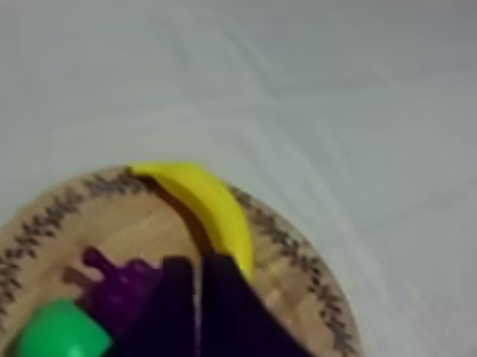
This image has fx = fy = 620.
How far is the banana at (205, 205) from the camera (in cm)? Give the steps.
Physical size ≈ 3.7 cm
Endpoints: (195, 216), (225, 185)
Apparent size = √((225 − 195)² + (216 − 185)²) = 43 px
Depth = focal length × physical size / apparent size = 620 × 3.7 / 43 = 53.3 cm
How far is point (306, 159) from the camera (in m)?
0.670
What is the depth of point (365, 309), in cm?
55.2
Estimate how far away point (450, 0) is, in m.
1.091
